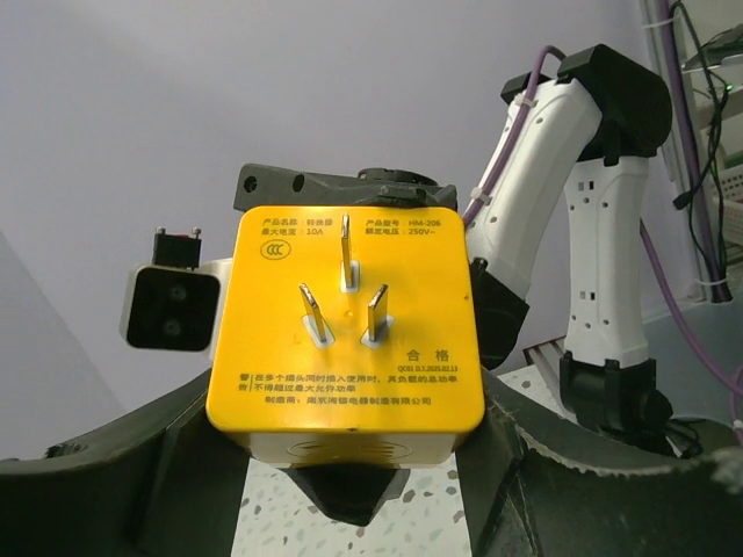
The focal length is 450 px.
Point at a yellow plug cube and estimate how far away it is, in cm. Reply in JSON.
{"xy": [329, 376], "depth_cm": 9.7}
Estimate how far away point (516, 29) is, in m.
0.617
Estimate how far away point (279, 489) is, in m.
0.702
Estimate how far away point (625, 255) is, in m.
0.418
